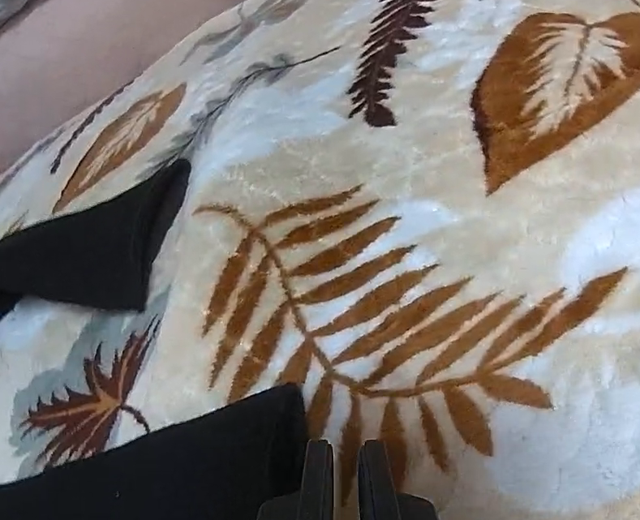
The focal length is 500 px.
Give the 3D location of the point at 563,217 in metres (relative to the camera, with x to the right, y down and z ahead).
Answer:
(0.100, -0.020, 0.189)

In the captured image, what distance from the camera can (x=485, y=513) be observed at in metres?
0.13

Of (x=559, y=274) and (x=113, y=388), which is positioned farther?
(x=113, y=388)

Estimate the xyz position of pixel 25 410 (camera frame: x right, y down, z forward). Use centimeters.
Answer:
(-19.1, 9.0, 27.2)

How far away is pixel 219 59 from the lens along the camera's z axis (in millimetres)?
444

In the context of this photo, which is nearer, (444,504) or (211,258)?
(444,504)

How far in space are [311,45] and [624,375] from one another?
33.1 cm

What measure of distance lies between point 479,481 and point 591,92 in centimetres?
20.1

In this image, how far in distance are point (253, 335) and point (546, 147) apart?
0.16 m

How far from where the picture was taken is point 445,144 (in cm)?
24.5

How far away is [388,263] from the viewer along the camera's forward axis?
213 millimetres

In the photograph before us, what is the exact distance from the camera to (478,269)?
0.629ft

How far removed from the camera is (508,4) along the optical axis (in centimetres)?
30.7

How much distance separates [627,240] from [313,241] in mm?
136

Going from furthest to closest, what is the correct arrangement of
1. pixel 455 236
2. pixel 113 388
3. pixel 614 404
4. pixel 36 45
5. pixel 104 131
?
pixel 36 45 > pixel 104 131 > pixel 113 388 > pixel 455 236 > pixel 614 404

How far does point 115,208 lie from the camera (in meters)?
0.29

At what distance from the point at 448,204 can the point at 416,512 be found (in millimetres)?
158

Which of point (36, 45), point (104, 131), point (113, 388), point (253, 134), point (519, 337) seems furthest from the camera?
point (36, 45)

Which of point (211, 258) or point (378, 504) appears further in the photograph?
point (211, 258)

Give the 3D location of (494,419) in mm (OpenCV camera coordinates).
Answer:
(57, 51, 150)

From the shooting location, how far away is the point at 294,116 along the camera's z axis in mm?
296

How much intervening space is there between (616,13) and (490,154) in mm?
162

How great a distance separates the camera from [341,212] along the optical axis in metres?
0.24
